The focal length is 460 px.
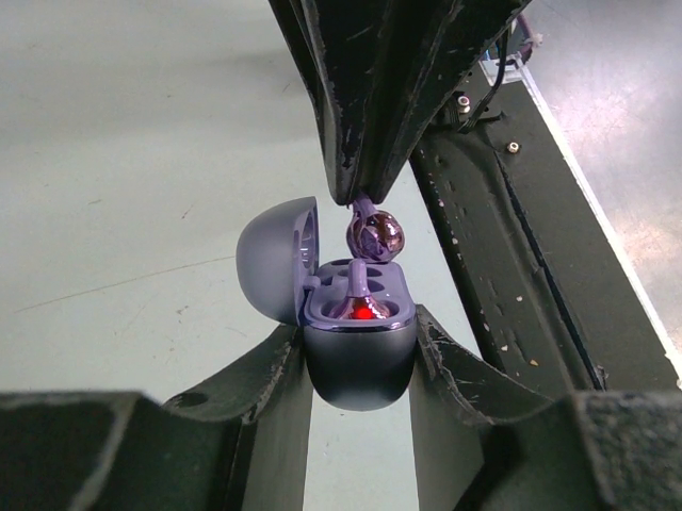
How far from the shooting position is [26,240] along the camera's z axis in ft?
1.050

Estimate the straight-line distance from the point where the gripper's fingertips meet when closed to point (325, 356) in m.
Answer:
0.046

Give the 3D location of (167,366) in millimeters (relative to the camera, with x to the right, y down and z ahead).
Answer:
(-107, 69, 290)

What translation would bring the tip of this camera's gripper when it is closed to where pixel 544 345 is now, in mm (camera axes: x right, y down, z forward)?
(131, 42, 155)

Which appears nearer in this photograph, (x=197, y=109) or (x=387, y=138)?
(x=387, y=138)

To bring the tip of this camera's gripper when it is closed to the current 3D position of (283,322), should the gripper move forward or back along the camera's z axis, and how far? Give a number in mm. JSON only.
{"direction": "back", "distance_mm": 37}

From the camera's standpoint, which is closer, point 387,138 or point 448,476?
point 448,476

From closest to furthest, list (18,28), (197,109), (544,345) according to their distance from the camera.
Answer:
(544,345), (197,109), (18,28)

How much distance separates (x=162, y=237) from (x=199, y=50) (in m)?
0.180

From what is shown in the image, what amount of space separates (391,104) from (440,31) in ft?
0.071

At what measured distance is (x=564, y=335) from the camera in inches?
12.09

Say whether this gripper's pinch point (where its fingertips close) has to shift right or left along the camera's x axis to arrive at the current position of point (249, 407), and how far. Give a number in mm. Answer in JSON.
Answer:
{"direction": "left", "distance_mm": 22}

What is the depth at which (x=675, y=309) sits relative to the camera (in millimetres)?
317

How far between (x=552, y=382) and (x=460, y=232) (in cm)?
12.1

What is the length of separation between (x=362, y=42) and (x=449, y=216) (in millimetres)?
269

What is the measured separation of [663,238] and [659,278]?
0.119 ft

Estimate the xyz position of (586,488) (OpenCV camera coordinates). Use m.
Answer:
(0.018, 0.017, 0.032)

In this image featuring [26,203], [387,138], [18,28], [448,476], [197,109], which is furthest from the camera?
[18,28]

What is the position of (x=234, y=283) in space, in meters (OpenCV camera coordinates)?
(-0.071, 0.019, 0.315)

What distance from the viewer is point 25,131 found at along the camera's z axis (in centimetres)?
35.6

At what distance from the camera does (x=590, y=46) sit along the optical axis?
42.8 centimetres

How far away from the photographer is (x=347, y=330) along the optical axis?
0.332ft

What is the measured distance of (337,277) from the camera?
0.130m

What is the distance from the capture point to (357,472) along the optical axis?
0.269 meters

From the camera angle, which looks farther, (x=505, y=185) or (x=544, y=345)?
(x=505, y=185)

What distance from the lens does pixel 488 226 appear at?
33.9 centimetres

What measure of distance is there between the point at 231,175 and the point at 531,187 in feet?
0.761
